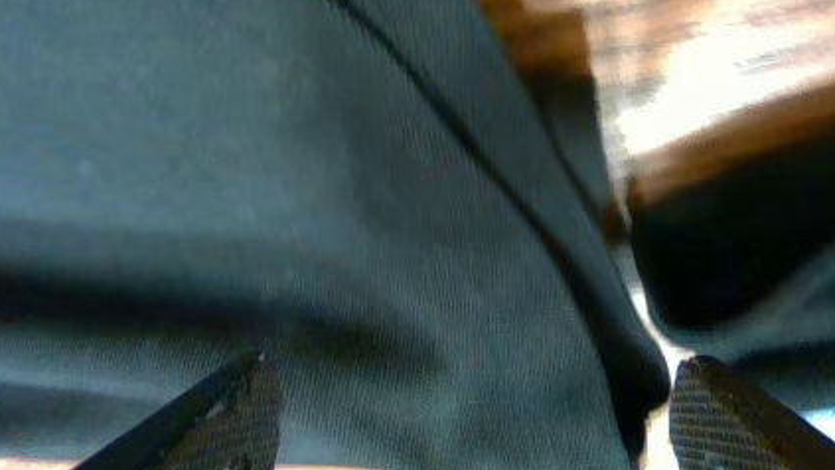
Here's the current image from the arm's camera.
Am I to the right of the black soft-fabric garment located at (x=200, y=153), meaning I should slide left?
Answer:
yes
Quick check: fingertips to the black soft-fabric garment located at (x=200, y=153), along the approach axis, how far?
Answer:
1.8 inches or so.
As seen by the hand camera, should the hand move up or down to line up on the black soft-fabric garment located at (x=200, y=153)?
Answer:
Up from the camera's view.
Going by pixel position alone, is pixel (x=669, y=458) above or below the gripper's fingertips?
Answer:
In the picture, pixel (x=669, y=458) is below the gripper's fingertips.
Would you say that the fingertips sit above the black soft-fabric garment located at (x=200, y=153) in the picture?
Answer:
No.
